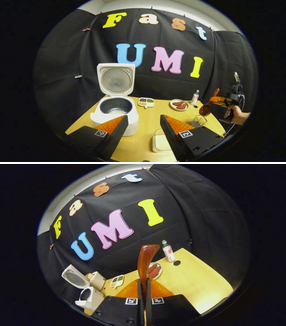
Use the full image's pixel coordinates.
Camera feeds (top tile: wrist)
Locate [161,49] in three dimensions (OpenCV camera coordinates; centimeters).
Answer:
(18.9, -37.1, 72.7)

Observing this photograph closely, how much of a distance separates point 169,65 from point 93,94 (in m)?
1.049

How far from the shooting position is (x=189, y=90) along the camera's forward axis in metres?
0.856

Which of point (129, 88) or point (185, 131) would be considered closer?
point (185, 131)

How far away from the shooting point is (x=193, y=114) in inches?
20.33

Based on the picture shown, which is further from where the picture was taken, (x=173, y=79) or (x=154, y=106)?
(x=173, y=79)

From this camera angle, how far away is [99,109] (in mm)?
349

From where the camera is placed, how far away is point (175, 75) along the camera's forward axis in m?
0.806

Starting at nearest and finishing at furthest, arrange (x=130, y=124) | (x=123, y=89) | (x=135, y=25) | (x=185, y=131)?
(x=185, y=131) < (x=130, y=124) < (x=123, y=89) < (x=135, y=25)

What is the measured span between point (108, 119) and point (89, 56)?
86.9cm

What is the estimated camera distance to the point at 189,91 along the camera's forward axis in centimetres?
86.2

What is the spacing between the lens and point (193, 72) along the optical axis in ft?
2.587

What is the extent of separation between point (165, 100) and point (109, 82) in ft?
2.042

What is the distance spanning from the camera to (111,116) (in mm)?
278

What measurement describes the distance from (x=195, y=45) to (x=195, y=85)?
1.977 ft

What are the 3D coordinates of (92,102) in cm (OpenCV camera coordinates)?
(-72.5, 34.8, 86.4)

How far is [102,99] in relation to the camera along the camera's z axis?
449 mm

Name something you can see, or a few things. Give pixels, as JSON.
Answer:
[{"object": "wire chopstick holder", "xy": [198, 121]}]
